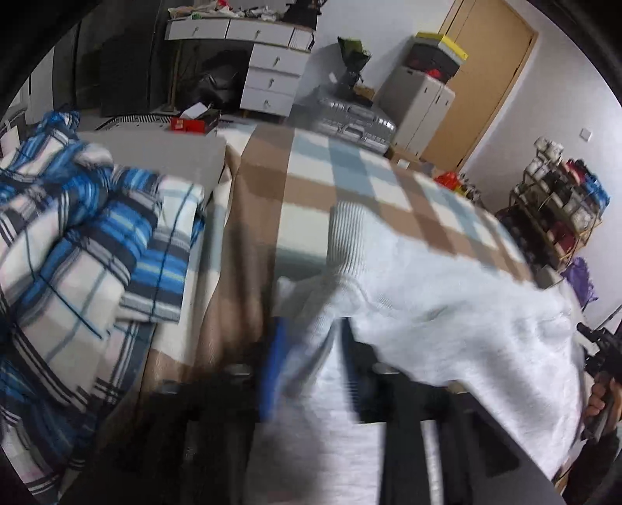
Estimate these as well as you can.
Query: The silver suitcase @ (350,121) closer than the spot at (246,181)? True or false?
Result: false
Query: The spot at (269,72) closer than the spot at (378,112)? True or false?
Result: true
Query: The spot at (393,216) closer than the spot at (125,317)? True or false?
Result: false
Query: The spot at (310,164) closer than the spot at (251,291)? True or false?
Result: false
